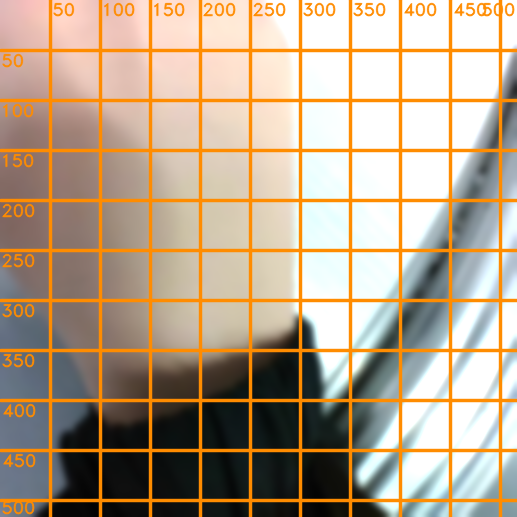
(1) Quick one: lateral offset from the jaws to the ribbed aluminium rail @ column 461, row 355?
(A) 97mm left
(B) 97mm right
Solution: B
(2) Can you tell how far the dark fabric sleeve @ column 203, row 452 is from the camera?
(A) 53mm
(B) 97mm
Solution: A
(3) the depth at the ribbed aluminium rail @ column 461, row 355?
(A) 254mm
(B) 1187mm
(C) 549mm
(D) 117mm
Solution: D
